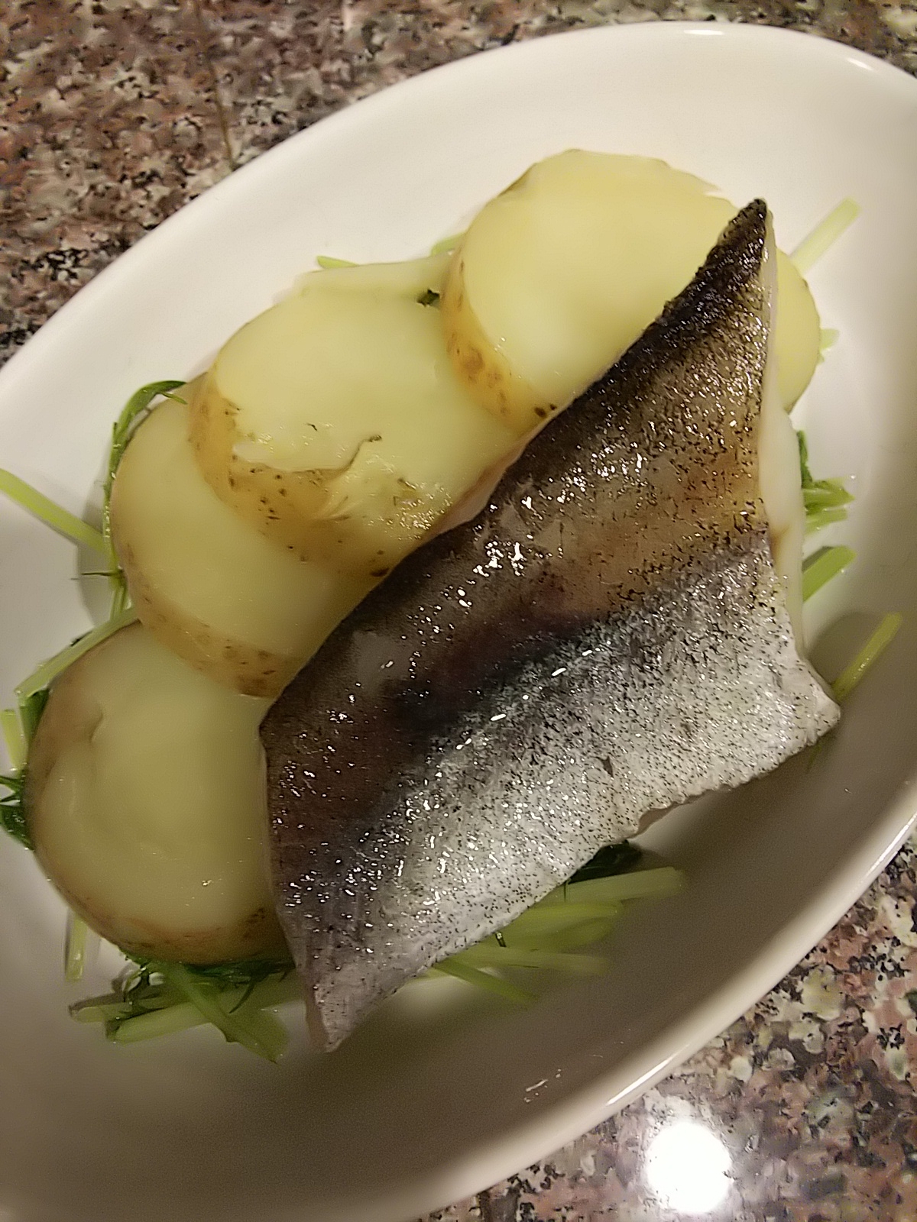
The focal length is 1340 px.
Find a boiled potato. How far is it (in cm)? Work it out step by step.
Location: (588, 279)
Endpoints: (442, 311), (786, 260)
Size in the image = √((786 − 442)² + (311 − 260)²) = 348 px
True size ≈ 5.9 cm
Distance from the camera = focal length × true size / size in the image = 1340 × 5.9 / 348 = 22.7 cm
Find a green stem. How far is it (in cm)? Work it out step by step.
Location: (229, 1022)
Endpoints: (164, 968), (280, 1051)
Size in the image = √((280 − 164)² + (1051 − 968)²) = 143 px
True size ≈ 2.4 cm
Distance from the camera = focal length × true size / size in the image = 1340 × 2.4 / 143 = 22.5 cm
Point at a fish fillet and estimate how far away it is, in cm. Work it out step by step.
Location: (549, 666)
Endpoints: (311, 1026), (769, 244)
Size in the image = √((769 − 311)² + (1026 − 244)²) = 906 px
True size ≈ 13.5 cm
Distance from the camera = focal length × true size / size in the image = 1340 × 13.5 / 906 = 20.0 cm
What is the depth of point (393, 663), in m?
0.195
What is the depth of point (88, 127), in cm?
28.3
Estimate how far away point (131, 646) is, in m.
0.230
